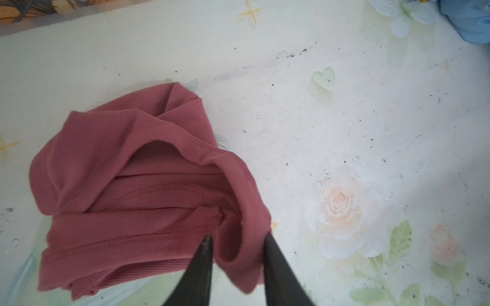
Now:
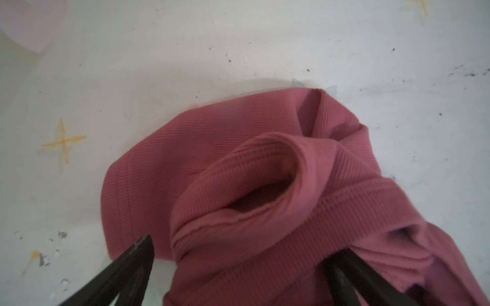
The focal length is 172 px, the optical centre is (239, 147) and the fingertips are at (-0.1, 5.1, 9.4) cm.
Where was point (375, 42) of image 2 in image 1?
[221, 45]
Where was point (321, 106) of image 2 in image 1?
[171, 91]
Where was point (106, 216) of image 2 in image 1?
[34, 186]
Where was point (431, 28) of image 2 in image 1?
[260, 30]
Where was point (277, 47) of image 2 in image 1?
[152, 59]
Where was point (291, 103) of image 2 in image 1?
[153, 93]
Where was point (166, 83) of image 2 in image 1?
[74, 97]
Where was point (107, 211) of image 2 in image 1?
[35, 182]
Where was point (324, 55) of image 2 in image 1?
[186, 60]
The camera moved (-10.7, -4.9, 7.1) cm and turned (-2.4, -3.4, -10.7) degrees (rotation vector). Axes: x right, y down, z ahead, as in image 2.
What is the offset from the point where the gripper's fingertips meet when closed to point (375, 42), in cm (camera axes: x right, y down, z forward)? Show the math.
Match in image 1: (221, 45)
Lens distortion: small
Without the rotation = (221, 45) rotated by (2.4, 3.4, 10.7) degrees = (251, 35)
Disparity in x = 251 - 375 = -124 px
Pixels from centre = 251 - 239 = 12 px
Depth = (focal length * move right - pixels from centre * move ahead) / disparity = (172 * (-10.7) - 12 * 7.1) / (-124) = (-1840.4 - 85.2) / (-124) = -1925.6 / (-124) = 15.5 cm
Right of the camera ≈ 12.2 cm
Down from the camera ≈ -8.8 cm
Offset = (right, down, depth) - fingertips = (12.2, -8.8, 15.5) - (-0.1, 5.1, 9.4) = (12.3, -13.9, 6.1) cm
Would the fingertips close on that exact spot? no
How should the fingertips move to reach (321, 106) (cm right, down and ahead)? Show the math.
Match in image 1: (171, 91)
Lens distortion: small
Without the rotation = (171, 91) rotated by (2.4, 3.4, 10.7) degrees = (194, 73)
Disparity in x = 194 - 321 = -127 px
Pixels from centre = 194 - 239 = -45 px
Depth = (focal length * move right - pixels from centre * move ahead) / disparity = (172 * (-10.7) - (-45) * 7.1) / (-127) = (-1840.4 - (-319.5)) / (-127) = -1520.9 / (-127) = 12.0 cm
Right of the camera ≈ 5.7 cm
Down from the camera ≈ -2.7 cm
Offset = (right, down, depth) - fingertips = (5.7, -2.7, 12.0) - (-0.1, 5.1, 9.4) = (5.8, -7.8, 2.6) cm
Would the fingertips close on that exact spot? no
